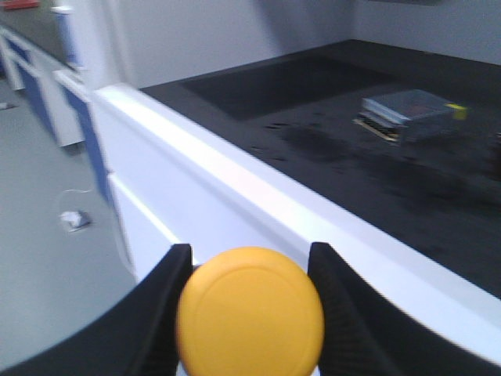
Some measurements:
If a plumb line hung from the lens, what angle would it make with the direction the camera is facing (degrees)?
approx. 57 deg
